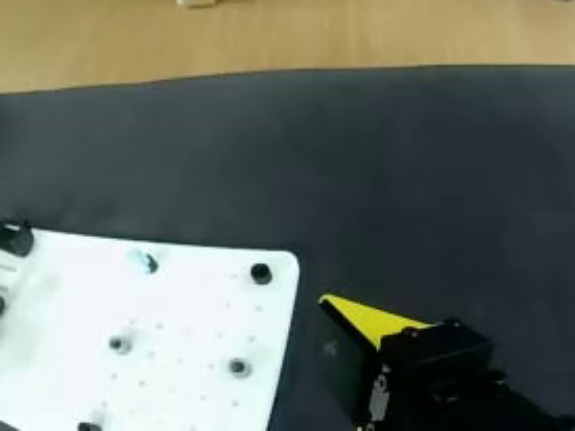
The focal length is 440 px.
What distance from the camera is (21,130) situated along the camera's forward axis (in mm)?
421

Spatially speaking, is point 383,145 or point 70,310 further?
point 383,145

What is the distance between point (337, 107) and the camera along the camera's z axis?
353 millimetres

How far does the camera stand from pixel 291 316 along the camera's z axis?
26.8 cm

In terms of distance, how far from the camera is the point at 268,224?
1.007 feet

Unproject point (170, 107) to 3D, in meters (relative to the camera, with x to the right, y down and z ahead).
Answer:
(-0.108, -0.100, 0.394)

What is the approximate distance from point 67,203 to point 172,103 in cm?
13.5

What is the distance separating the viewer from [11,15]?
2.274 metres

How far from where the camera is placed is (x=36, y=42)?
197.5cm

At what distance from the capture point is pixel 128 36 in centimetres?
180.8

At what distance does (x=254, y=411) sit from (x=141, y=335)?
0.295ft

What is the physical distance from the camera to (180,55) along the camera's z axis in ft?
5.427

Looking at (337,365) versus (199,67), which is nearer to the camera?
(337,365)

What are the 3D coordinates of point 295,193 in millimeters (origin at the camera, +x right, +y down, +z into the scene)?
(6, -15, 317)

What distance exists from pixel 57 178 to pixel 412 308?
321 millimetres

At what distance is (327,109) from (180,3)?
6.055 ft

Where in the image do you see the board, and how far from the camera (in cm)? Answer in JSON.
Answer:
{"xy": [78, 375], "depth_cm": 25.8}

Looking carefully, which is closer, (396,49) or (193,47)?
(396,49)
